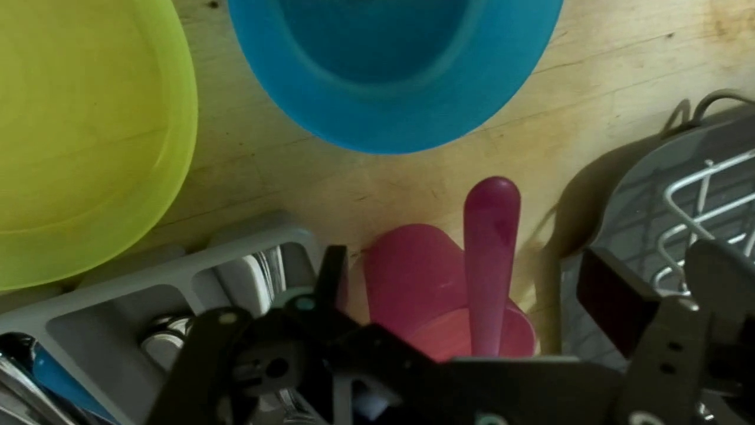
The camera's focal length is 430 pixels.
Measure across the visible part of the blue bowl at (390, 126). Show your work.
True size ~ 10.4 cm
Edge pixels: (255, 77), (528, 77)
Apparent size = 528 - 255 = 273 px
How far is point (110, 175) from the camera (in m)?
0.197
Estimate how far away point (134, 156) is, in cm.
19.6
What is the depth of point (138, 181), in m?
0.201
